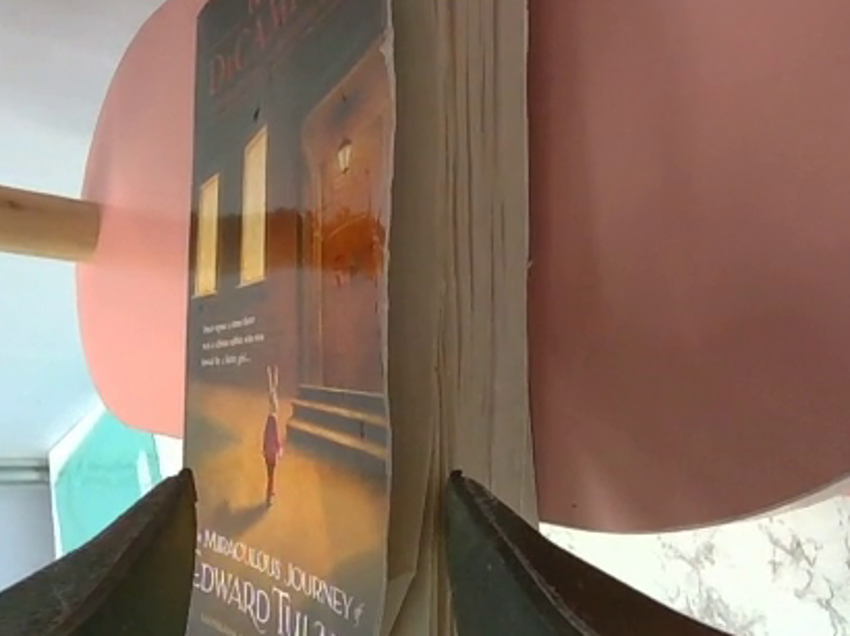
[request] Question for the scene: gripper goes 4 inches ahead in its facing direction — is the brown Edward Tulane book located at (355, 42) still beyond it? Return a boolean.
[reply] false
[request] Sideways, where's the brown Edward Tulane book located at (355, 42) compared to the fingertips? (in inches)
[reply] About 0.3 inches to the right.
